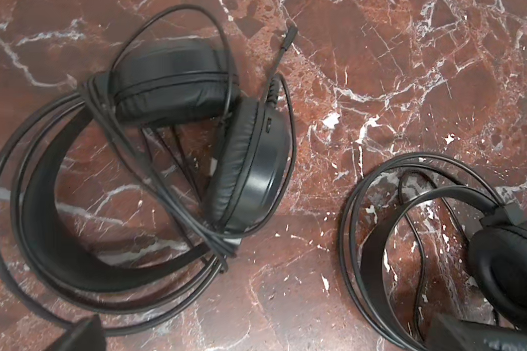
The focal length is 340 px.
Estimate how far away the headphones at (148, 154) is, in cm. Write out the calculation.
Real span ≈ 15.7 cm
Edge pixels: (80, 85), (238, 244)
Apparent span = sqrt((238 - 80)^2 + (244 - 85)^2) = 224 px
Depth = focal length * real span / apparent span = 340 * 15.7 / 224 = 23.8 cm
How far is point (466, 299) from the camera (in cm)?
37.7
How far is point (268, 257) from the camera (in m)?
0.33
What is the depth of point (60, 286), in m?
0.27
